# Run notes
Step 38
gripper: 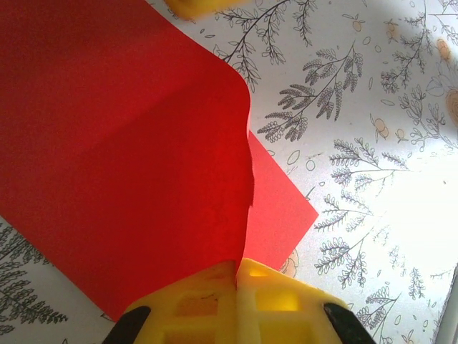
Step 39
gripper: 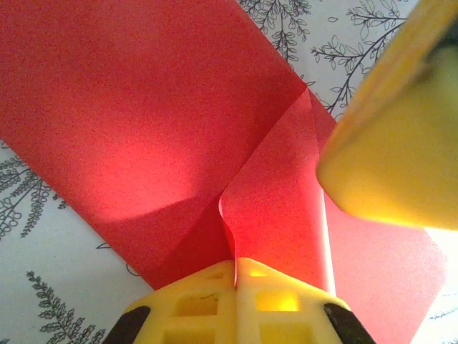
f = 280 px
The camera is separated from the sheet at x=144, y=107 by 10 cm.
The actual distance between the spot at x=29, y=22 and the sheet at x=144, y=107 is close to 5 cm.
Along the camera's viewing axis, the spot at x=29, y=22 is 9 cm out.
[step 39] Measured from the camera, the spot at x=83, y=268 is 8 cm away.
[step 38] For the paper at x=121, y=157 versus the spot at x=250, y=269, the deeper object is the paper at x=121, y=157.
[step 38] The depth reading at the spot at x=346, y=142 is 17 cm.
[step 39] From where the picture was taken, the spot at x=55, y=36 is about 9 cm away.
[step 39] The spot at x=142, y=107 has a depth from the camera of 10 cm.
